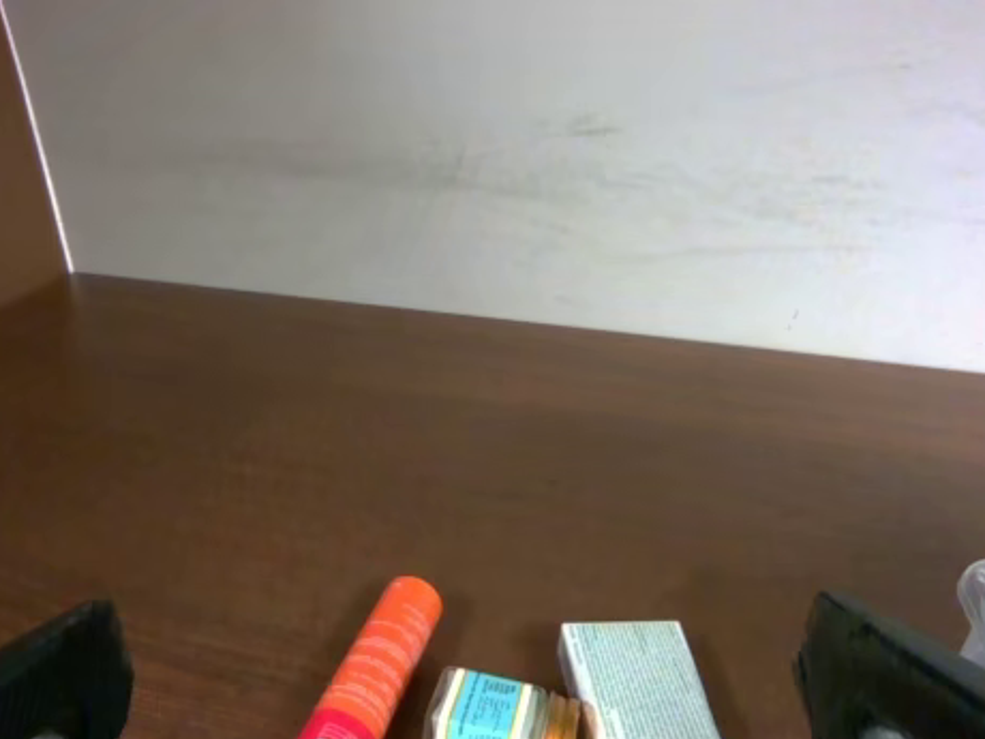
Homework: in the wrist camera image, how far above or below the gripper axis is the jar, in cm? Answer: down by 13.7
What lateral offset do the fingertips have to make up to be aligned with the jar, in cm? Answer: right by 1.0
So how far away from us is the orange tube in this picture, in cm? Number only. Answer: 24.4
Report the horizontal and vertical correction that brings the gripper in line with the orange tube. [cm] Answer: left by 4.3; down by 14.3
How far forward of the tool tip is the jar, along the tool axis, in cm? Number only. Answer: 9.2
